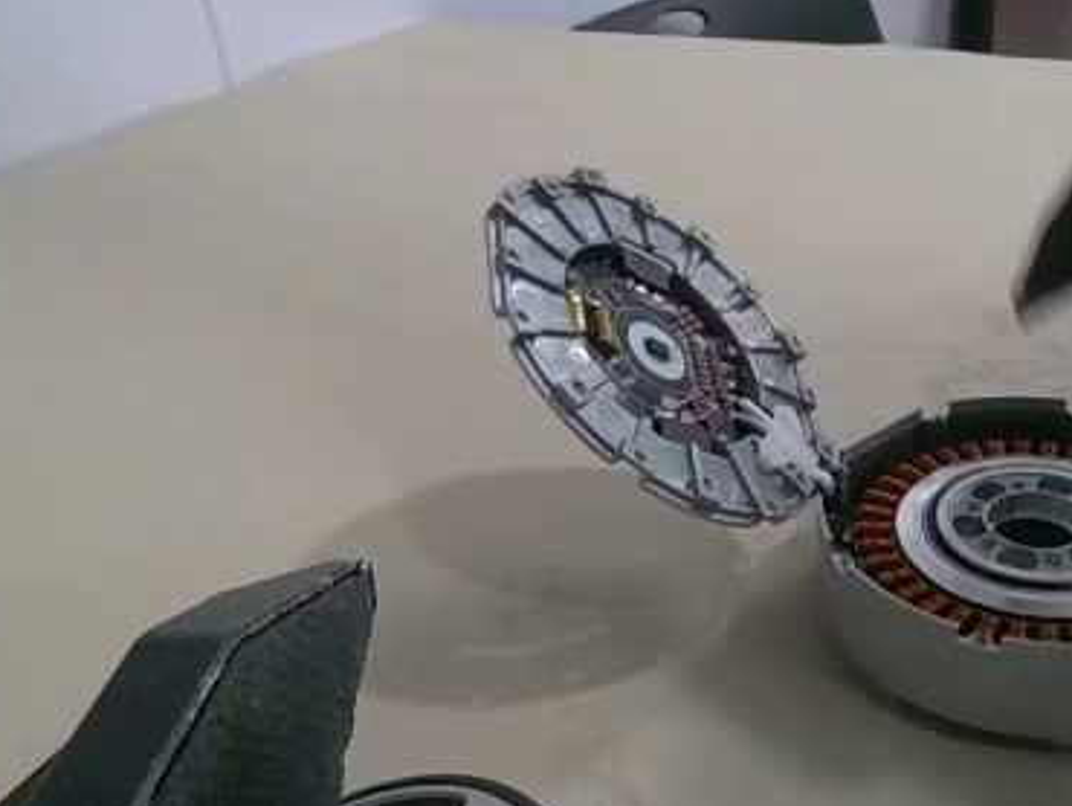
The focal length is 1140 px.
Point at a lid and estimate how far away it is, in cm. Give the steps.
Pixel: (662, 355)
Endpoints: (512, 183), (792, 513)
Apparent size = √((792 − 512)² + (513 − 183)²) = 433 px
Real size ≈ 8.5 cm
Distance = focal length × real size / apparent size = 1140 × 8.5 / 433 = 22.4 cm
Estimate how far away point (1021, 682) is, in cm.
20.2
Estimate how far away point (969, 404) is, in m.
0.262
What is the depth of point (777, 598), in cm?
25.4
